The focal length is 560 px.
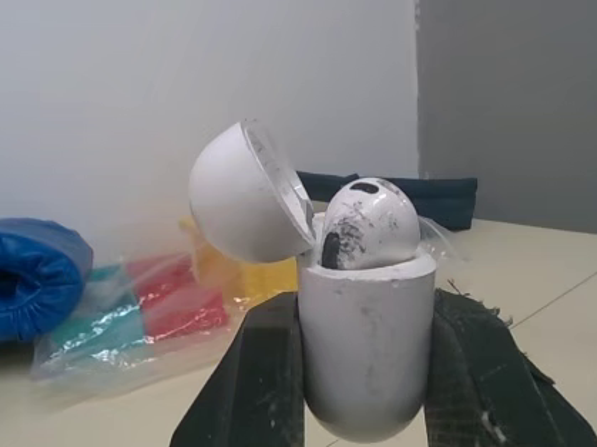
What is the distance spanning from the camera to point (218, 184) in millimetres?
77

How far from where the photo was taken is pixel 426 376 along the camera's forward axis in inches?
3.23

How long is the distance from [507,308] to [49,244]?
392 millimetres

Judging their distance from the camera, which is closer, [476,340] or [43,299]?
[476,340]

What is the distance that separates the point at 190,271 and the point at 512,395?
478 mm

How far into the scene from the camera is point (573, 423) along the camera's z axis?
61mm

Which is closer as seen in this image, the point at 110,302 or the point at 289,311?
the point at 289,311

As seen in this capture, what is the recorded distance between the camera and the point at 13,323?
43.7 centimetres

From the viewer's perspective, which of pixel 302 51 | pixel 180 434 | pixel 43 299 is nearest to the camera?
pixel 180 434

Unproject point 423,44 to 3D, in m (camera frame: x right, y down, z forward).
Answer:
(0.206, -0.293, 0.925)

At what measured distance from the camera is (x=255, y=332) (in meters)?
0.08

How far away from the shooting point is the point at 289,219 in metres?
0.08

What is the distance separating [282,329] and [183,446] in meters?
0.02

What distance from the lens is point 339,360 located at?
0.256ft

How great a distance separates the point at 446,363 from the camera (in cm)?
7.3

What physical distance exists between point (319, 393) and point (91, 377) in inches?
14.60

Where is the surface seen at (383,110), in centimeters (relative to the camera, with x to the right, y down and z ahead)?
(13.8, -18.2, 90.5)

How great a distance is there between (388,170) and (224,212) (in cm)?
86.6

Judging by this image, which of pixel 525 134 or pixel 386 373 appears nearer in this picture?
pixel 386 373

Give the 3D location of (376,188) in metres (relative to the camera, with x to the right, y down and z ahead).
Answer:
(0.011, -0.005, 0.081)

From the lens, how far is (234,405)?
0.211 ft

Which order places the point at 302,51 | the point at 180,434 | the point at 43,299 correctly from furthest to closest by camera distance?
1. the point at 302,51
2. the point at 43,299
3. the point at 180,434
